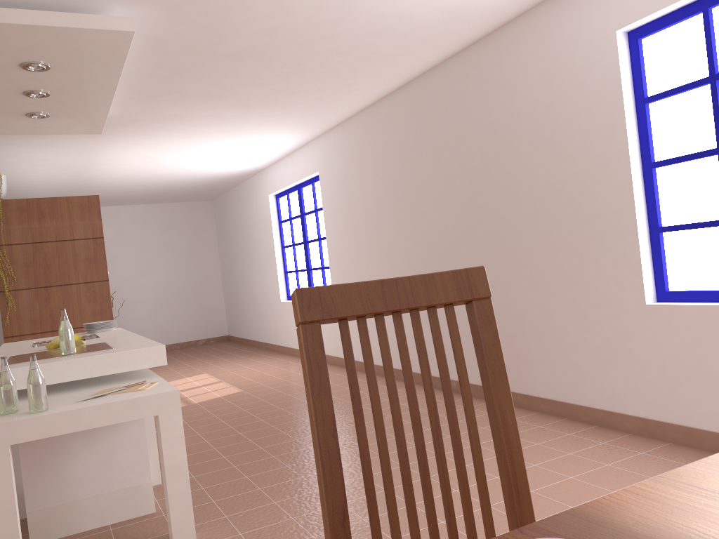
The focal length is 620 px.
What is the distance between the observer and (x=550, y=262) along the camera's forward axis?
383 centimetres

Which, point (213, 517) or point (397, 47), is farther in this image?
point (397, 47)

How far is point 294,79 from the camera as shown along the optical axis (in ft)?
15.1

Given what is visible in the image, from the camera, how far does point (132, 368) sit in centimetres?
301

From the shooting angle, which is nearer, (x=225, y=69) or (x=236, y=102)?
(x=225, y=69)

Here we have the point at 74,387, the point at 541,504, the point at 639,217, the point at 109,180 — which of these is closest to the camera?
the point at 541,504

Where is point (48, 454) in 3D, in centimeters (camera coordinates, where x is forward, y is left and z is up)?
(283, 141, -84)

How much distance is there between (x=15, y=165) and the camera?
6.44 metres

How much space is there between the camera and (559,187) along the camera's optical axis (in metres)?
3.70

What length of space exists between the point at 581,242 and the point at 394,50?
1.80m

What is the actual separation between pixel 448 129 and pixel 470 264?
3.34ft

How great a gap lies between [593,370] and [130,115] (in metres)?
3.97

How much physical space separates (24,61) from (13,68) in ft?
0.43

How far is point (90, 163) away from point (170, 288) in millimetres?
4171

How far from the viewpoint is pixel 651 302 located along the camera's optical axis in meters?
3.27

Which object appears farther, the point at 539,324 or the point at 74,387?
the point at 539,324

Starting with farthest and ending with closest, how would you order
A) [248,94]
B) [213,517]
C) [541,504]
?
[248,94], [213,517], [541,504]

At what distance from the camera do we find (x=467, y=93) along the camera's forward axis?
437 centimetres

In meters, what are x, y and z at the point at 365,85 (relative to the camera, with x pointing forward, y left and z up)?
(4.96, -0.05, 1.47)

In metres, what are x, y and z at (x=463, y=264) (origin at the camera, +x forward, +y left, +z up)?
(4.62, -0.77, 0.04)

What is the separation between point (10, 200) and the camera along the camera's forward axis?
17.9 feet

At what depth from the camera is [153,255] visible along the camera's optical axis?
34.5ft

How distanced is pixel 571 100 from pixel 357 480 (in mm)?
2403
